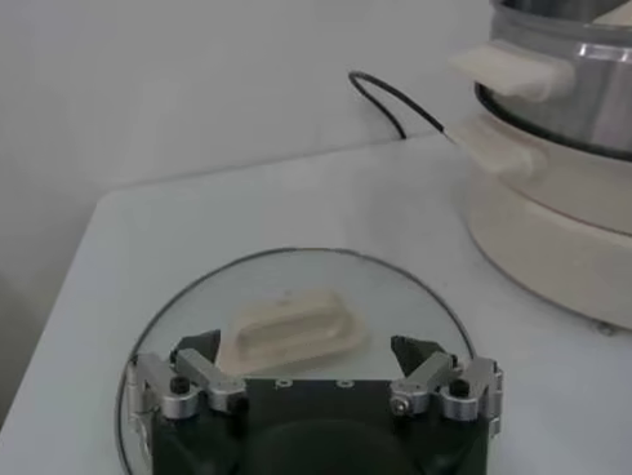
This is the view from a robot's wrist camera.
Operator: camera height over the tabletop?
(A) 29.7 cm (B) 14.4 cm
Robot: A
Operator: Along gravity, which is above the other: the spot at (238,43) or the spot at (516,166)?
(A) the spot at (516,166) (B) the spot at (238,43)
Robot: B
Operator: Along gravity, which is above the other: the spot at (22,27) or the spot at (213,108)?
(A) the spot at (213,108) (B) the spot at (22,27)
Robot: B
